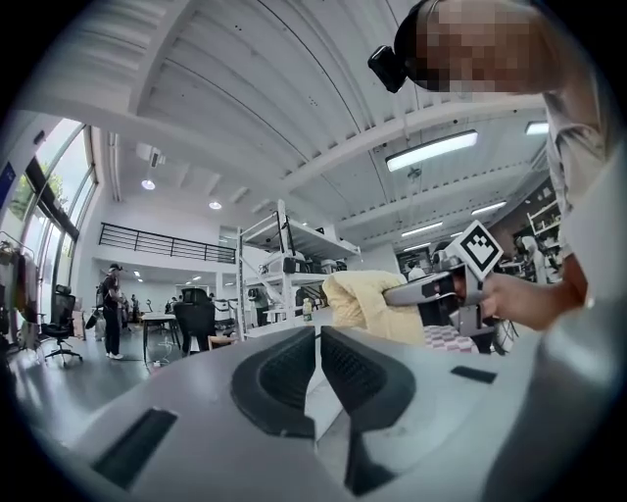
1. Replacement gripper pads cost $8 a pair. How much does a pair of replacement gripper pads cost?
$8
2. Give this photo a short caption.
Gripper's view of a busy workshop
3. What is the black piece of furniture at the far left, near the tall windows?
An office chair
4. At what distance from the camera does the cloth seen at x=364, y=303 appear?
about 0.20m
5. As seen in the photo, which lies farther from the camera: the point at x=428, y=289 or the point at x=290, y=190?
the point at x=290, y=190
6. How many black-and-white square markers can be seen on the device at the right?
There is one black-and-white square marker.
